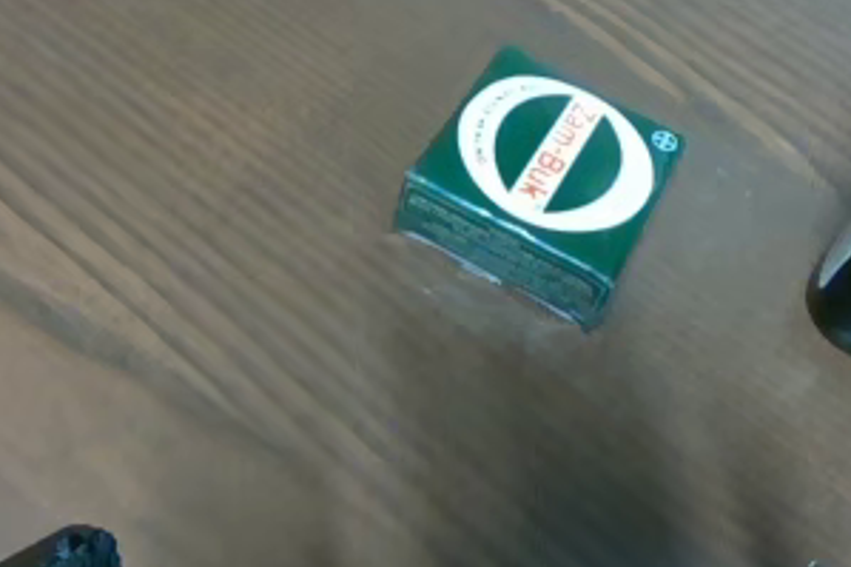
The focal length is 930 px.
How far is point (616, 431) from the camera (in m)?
0.24
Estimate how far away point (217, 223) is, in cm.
24.6
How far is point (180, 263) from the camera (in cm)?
23.7
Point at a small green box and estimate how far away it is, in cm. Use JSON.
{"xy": [539, 175], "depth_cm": 25.1}
